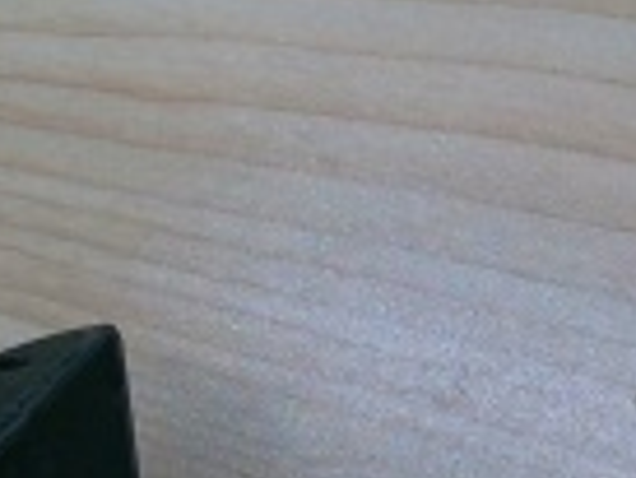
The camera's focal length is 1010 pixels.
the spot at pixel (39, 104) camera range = 13.5 cm.
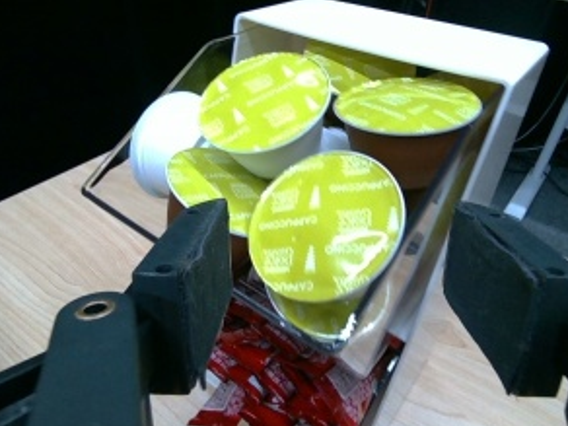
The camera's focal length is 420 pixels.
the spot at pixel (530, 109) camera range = 170.3 cm.
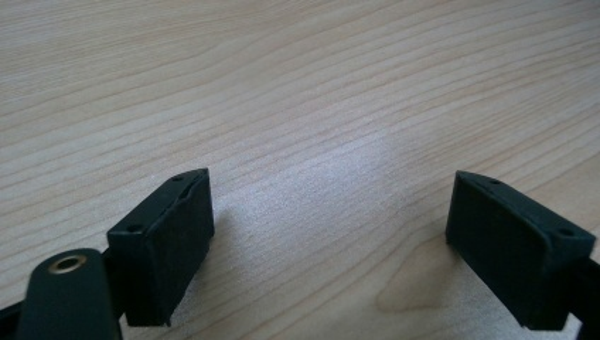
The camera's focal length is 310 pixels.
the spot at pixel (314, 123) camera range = 12.7 cm.
